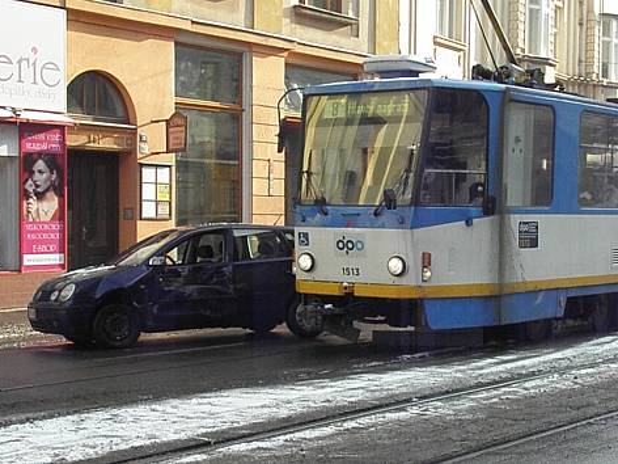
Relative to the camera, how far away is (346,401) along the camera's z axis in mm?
9194

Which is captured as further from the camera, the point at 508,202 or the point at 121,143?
the point at 121,143

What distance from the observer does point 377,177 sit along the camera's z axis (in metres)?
11.9

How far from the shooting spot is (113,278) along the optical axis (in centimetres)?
1295

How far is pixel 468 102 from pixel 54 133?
8.79 meters

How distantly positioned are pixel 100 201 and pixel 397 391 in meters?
11.6

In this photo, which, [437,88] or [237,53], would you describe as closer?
[437,88]

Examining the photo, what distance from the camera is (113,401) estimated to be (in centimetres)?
916

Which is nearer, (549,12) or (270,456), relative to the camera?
(270,456)

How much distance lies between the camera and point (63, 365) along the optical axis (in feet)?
38.4

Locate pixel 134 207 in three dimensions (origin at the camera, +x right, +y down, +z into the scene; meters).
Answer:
(-3.32, -0.46, 19.75)

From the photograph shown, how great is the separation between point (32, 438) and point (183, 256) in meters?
6.24

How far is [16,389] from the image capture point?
9.90 metres

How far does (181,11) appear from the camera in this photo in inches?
803

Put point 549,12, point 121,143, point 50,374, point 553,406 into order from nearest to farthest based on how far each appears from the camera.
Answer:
point 553,406 → point 50,374 → point 121,143 → point 549,12

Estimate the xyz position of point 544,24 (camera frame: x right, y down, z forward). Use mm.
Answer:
(7315, -6463, 32797)

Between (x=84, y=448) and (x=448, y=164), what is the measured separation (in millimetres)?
5996

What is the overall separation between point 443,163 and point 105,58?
9291 mm

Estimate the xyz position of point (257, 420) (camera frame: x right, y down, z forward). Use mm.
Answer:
(-411, 1492, 8296)

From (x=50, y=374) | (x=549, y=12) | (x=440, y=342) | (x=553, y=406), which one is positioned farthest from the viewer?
(x=549, y=12)

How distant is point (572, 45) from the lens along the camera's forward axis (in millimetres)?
35911

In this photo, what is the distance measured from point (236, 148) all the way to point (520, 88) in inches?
410

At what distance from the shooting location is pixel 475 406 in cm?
906
